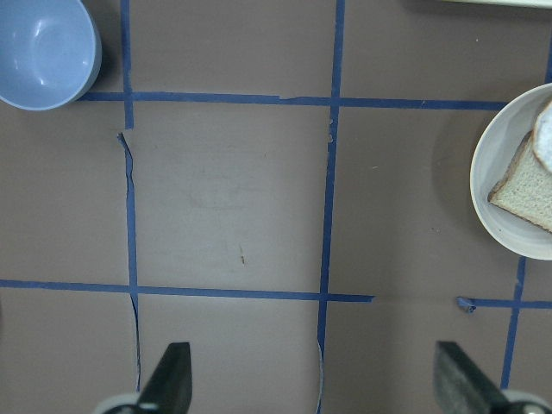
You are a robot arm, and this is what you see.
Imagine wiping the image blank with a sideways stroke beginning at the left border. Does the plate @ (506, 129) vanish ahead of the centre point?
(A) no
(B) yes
A

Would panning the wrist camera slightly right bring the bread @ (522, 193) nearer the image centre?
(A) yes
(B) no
A

